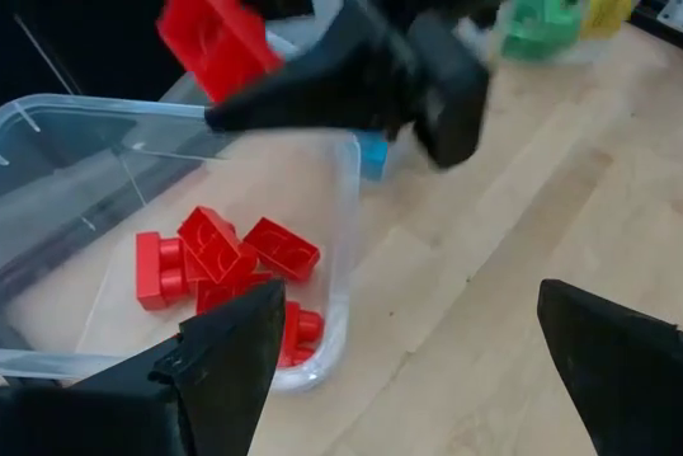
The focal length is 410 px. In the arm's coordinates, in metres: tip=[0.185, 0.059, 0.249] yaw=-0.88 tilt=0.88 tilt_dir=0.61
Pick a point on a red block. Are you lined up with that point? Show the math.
Red block: pixel (218, 46)
Going straight down, the gripper lands at: (350, 417)
Error right in the image ≈ -0.077 m
Error up in the image ≈ 0.126 m
Image right, in the arm's axes = (cos(yaw), sin(yaw)) = (cos(-0.88), sin(-0.88)) = (0.637, -0.771)
Image up, in the arm's axes = (-sin(yaw), cos(yaw)) = (0.771, 0.637)
Move = error right · image right + error up · image up = -0.077 · (0.637, -0.771) + 0.126 · (0.771, 0.637) = (0.048, 0.140) m
Target = tip + move = (0.185, 0.059) + (0.048, 0.140) = (0.233, 0.199) m
Distance to move = √(0.048² + 0.140²) = 0.148 m
Lined up (within 0.02 m)? 0.148 ≥ 0.02, so no
